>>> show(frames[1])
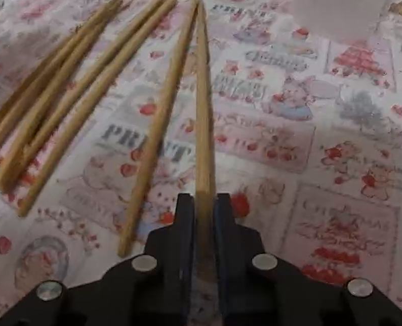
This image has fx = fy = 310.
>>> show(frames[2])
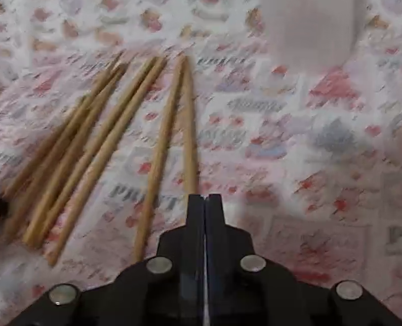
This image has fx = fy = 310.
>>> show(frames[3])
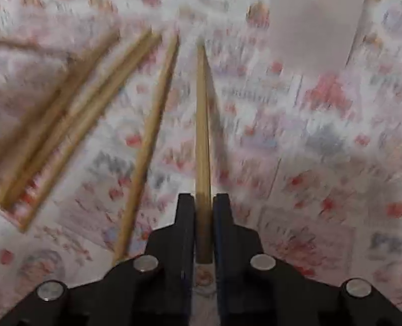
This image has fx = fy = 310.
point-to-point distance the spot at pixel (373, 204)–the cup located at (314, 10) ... 14.5 cm
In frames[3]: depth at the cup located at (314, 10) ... 20.0 cm
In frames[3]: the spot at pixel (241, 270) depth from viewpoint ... 8.3 cm
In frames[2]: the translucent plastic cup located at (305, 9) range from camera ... 19.7 cm
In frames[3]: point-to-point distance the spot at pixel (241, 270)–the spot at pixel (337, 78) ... 22.1 cm
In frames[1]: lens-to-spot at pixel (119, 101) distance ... 18.9 cm
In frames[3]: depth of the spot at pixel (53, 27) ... 35.2 cm
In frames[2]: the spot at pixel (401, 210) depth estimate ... 14.3 cm
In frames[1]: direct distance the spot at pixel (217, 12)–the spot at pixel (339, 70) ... 12.3 cm
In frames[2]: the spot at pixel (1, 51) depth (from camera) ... 47.0 cm
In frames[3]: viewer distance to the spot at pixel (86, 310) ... 6.9 cm
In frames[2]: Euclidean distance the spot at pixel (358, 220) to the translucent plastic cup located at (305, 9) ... 15.1 cm
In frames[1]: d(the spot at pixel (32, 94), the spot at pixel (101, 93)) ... 5.6 cm
